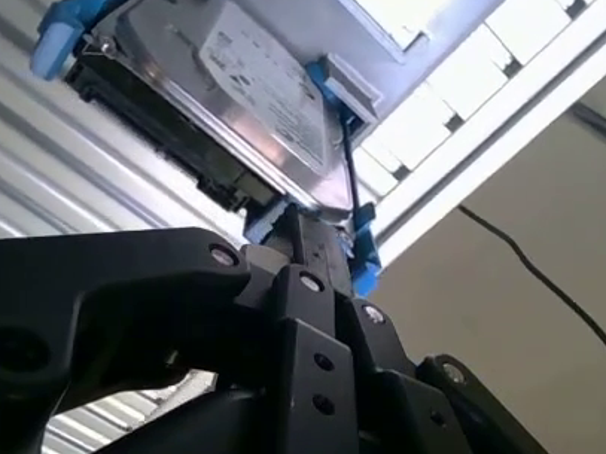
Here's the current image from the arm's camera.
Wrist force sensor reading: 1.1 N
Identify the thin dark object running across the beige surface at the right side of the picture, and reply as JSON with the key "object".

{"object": "black cable"}

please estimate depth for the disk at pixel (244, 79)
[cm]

21.2

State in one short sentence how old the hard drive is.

I can't tell the hard drive's age from the photo.

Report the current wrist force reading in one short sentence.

The wrist force sensor reads 1.1 N.

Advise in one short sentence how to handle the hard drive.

Hold it gently by its edges and avoid bumping it or touching its exposed circuitry.

